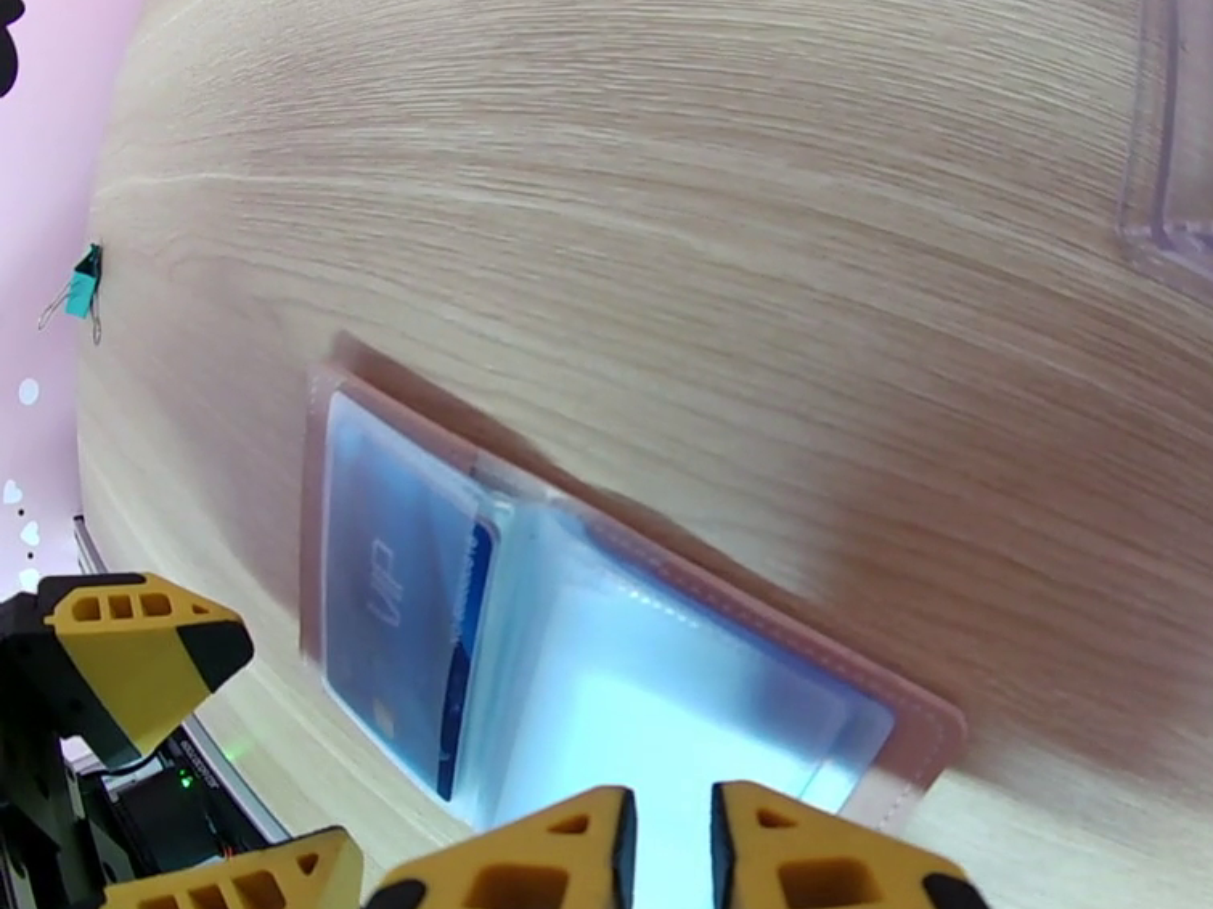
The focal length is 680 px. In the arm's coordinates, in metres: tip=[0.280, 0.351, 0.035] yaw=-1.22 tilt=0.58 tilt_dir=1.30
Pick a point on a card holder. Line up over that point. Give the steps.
Card holder: at (691, 710)
Going straight down, the gripper lands at: (745, 732)
Error right in the picture ≈ -0.010 m
Error up in the picture ≈ 0.002 m
Picture right, in the arm's axes = (cos(yaw), sin(yaw)) = (cos(-1.22), sin(-1.22)) = (0.344, -0.939)
Picture up, in the arm's axes = (-sin(yaw), cos(yaw)) = (0.939, 0.344)
Move = error right × picture right + error up × picture up = -0.010 × (0.344, -0.939) + 0.002 × (0.939, 0.344) = (-0.002, 0.010) m
Goal = tip + move = (0.280, 0.351) + (-0.002, 0.010) = (0.278, 0.361) m
Length of the move = √((-0.002)² + 0.010²) = 0.010 m
Lined up before the move (within 0.02 m)? 0.010 < 0.02, so yes
